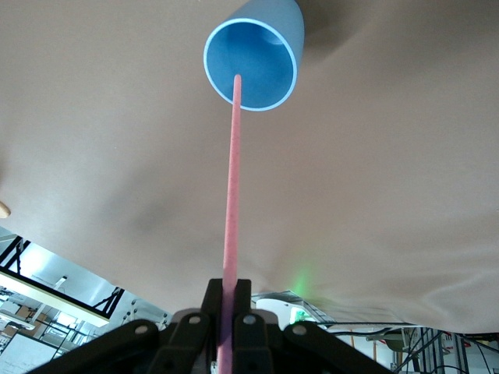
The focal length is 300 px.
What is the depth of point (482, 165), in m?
0.369
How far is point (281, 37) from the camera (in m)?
0.215
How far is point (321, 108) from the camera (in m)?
0.372
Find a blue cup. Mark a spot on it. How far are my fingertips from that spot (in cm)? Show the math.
Where the fingertips would meet: pixel (231, 297), depth ≈ 16.4 cm
Blue cup: pixel (257, 44), depth ≈ 31.7 cm
Forward = object depth - fingertip depth = 31.7 - 16.4 = 15.3 cm
Right of the fingertips ≈ 1.7 cm
Down from the fingertips ≈ -21.1 cm
Straight-line distance = sqrt(forward^2 + right^2 + down^2) = sqrt(15.3^2 + 1.7^2 + (-21.1)^2) = 26.1 cm
